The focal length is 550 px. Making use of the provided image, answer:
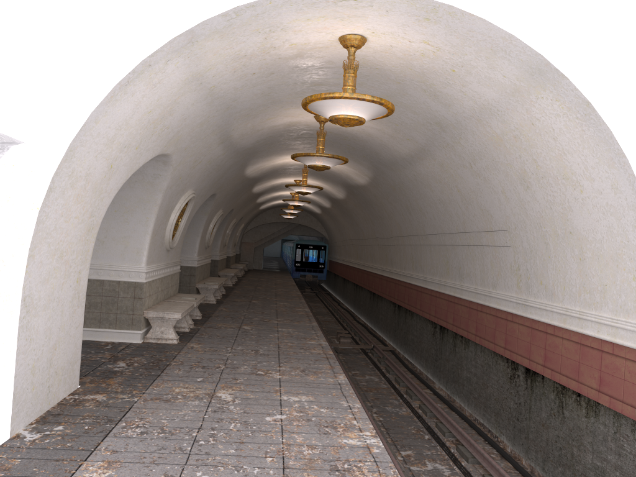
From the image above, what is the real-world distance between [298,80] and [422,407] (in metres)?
5.97

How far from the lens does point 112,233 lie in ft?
28.8

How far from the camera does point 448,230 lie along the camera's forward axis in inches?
421

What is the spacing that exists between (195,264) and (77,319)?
8.94 metres

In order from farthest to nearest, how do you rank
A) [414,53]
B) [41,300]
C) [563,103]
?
1. [414,53]
2. [563,103]
3. [41,300]

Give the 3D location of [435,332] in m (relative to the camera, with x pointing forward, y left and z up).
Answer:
(12.10, -2.57, -2.07)

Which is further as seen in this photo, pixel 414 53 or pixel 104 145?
pixel 414 53

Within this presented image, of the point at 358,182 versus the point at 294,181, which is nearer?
the point at 358,182

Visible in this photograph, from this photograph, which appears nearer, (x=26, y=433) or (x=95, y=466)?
(x=95, y=466)

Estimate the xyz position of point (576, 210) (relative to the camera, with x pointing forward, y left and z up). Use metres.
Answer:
(6.10, -2.86, 0.31)

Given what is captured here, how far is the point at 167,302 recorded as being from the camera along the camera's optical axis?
33.9 feet

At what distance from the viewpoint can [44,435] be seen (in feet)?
15.2

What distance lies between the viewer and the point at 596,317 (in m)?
5.97

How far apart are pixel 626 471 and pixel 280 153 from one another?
31.7 feet

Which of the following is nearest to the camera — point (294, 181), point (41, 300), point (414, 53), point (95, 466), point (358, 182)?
point (95, 466)

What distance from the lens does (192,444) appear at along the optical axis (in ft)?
15.3

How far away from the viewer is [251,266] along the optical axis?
35.0 m

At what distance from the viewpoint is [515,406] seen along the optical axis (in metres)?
8.00

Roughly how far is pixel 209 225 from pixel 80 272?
10.1 metres

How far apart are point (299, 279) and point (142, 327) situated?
26.5 m

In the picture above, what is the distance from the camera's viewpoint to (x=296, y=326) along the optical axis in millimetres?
11833

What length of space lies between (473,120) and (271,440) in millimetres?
4562

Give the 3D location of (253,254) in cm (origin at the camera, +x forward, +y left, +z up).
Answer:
(3502, 413, -101)
